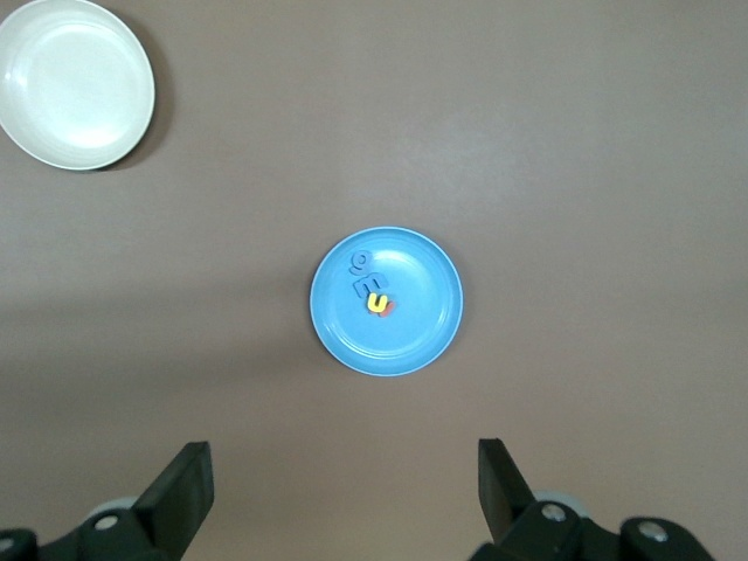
From the image, the width of the blue plate at (x=406, y=341) is estimated at 199 mm.
In camera coordinates, the beige plate at (x=47, y=130) has a depth of 565 mm.
The blue plate at (x=406, y=341) is at a depth of 612 mm.
